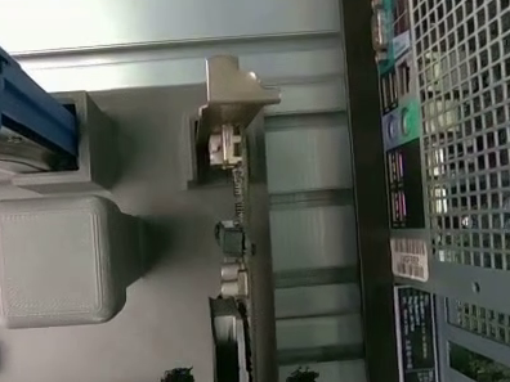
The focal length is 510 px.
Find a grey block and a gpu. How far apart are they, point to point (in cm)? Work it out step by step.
Grey block: at (53, 263), depth ≈ 11.1 cm
Gpu: at (232, 364), depth ≈ 17.8 cm
Offset in the image plane ≈ 5.7 cm
Depth offset = 17.8 - 11.1 = 6.7 cm
Straight-line distance = sqrt(offset in the image plane^2 + depth offset^2) = sqrt(5.7^2 + 6.7^2) = 8.8 cm
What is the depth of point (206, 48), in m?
0.256
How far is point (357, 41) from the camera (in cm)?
23.8
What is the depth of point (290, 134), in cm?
25.7
